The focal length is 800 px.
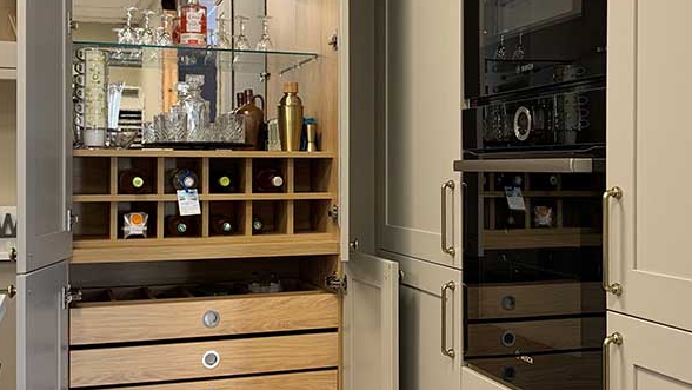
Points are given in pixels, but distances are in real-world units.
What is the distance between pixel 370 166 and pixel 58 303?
937 mm

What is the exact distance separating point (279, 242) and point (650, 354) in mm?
1297

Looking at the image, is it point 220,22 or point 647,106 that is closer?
point 647,106

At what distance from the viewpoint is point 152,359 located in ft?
7.22

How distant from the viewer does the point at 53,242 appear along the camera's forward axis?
6.43 ft

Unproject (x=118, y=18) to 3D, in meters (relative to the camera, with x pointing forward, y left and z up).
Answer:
(2.42, 0.69, 0.54)

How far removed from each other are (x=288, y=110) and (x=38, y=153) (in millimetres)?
847

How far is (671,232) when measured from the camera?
120cm

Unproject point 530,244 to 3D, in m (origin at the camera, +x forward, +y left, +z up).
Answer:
(1.62, -0.38, -0.10)

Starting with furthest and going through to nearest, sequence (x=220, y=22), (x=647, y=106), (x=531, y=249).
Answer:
1. (x=220, y=22)
2. (x=531, y=249)
3. (x=647, y=106)

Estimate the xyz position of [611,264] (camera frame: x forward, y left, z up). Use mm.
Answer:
(1330, -444, -116)

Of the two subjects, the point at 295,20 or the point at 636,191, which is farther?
the point at 295,20

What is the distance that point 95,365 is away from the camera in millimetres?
2152

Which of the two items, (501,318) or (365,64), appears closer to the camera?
(501,318)

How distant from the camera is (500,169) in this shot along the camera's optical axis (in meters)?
1.65

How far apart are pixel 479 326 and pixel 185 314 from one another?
857mm

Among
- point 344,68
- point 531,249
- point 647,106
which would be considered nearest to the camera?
point 647,106

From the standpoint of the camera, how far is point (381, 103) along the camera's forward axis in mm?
2331

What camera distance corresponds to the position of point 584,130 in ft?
4.68

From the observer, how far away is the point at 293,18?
2.62 m

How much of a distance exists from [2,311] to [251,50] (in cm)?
131

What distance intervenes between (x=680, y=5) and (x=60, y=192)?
4.97ft

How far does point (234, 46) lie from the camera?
2.55 metres
